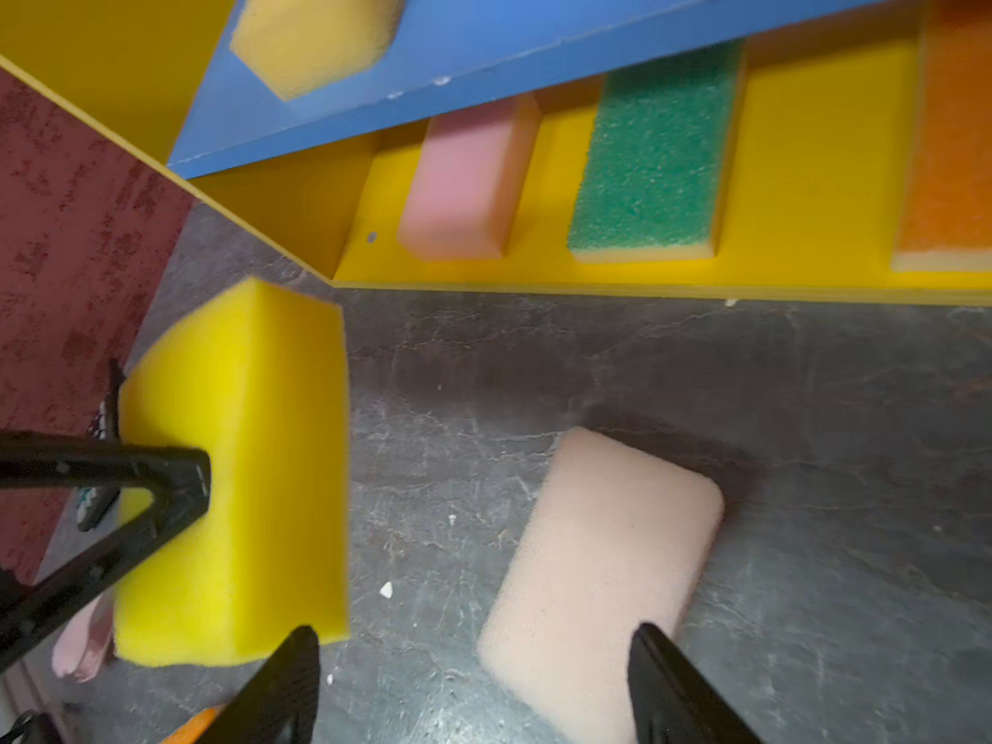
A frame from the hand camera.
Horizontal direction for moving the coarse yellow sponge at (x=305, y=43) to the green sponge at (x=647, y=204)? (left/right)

right

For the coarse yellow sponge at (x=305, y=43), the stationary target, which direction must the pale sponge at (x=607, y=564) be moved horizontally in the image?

left

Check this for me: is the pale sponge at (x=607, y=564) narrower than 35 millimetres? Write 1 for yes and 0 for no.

0

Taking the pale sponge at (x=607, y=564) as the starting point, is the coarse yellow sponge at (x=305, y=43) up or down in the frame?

up

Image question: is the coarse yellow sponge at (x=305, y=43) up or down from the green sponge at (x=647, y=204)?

up

